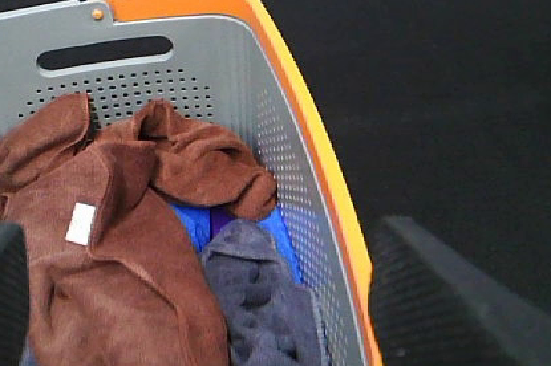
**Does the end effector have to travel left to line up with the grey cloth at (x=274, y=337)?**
No

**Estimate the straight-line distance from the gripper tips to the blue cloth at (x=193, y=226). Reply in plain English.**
Measured from the fingertips, the blue cloth at (x=193, y=226) is 39.1 centimetres away.

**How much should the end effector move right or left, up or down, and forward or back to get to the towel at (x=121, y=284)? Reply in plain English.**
The displacement from the fingertips to the towel in the end-effector frame is 4.4 centimetres left, 18.6 centimetres down and 24.4 centimetres forward.

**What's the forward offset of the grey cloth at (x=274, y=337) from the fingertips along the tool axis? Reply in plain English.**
To be level with the grey cloth at (x=274, y=337), the gripper must still advance 21.3 centimetres.

